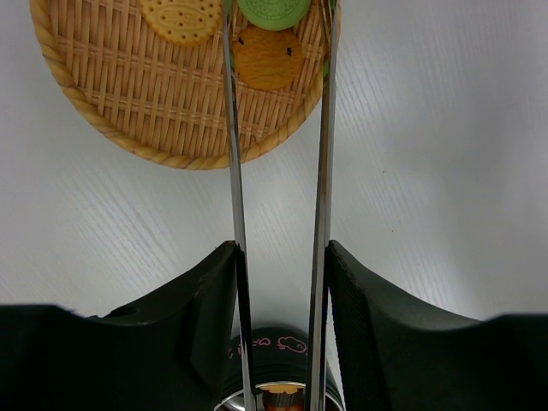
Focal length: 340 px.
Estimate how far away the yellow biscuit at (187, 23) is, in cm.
20.0
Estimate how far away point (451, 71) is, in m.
0.24
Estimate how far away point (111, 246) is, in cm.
26.3
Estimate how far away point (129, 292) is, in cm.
27.8
